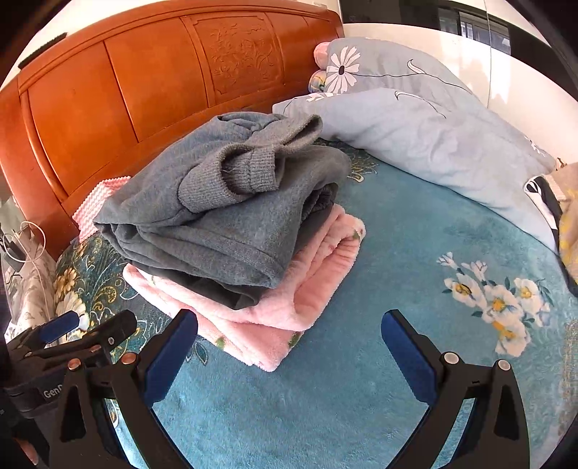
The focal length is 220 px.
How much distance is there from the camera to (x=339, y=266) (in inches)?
8.52

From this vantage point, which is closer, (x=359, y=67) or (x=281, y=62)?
(x=359, y=67)

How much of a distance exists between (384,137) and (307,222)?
1.108 feet

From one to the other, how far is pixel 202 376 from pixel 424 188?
1.518ft

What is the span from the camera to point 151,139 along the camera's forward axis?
1.678ft

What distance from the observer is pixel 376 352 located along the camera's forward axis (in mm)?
192

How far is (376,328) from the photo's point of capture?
0.21m

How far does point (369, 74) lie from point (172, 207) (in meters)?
0.88

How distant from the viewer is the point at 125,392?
4.4cm

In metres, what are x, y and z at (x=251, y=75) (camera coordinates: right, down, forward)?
(-0.137, -0.652, 0.644)

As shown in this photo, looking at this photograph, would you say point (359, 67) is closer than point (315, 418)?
No

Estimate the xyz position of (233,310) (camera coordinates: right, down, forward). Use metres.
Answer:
(-0.045, 0.052, 0.175)

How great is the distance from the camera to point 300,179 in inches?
5.50

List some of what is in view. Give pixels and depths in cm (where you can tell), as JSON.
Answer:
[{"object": "folded pink fleece", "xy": [307, 285]}, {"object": "folded grey sweater", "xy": [224, 217], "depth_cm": 14.0}, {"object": "grey-blue quilt", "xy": [434, 144], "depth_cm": 33.7}]

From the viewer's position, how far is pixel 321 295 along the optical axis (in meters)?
0.19

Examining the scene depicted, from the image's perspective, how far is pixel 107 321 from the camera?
106mm

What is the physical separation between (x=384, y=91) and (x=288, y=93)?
62.3cm

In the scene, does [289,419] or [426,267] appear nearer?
[289,419]
